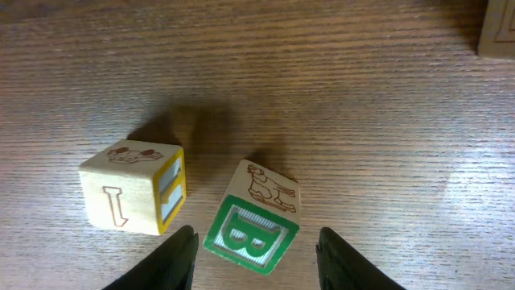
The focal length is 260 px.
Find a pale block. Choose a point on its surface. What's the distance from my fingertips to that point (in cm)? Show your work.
Where the fingertips would meet: pixel (254, 240), depth ≈ 9.5 cm
Pale block: pixel (133, 176), depth ≈ 9.6 cm
Forward = object depth - fingertip depth = 9.6 - 9.5 = 0.1 cm
Right of the fingertips ≈ -4.5 cm
Down from the fingertips ≈ -2.3 cm
Straight-line distance = sqrt(forward^2 + right^2 + down^2) = sqrt(0.1^2 + (-4.5)^2 + (-2.3)^2) = 5.1 cm
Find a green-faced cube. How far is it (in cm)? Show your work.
Position in the image: (254, 228)
Edge pixels: (237, 264), (279, 174)
Apparent size = sqrt((279 - 237)^2 + (264 - 174)^2) = 99 px
True size ≈ 4.0 cm
Depth = focal length * true size / apparent size = 260 * 4.0 / 99 = 10.5 cm
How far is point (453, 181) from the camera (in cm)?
11.1
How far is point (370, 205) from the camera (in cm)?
12.0
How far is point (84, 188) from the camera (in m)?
0.100
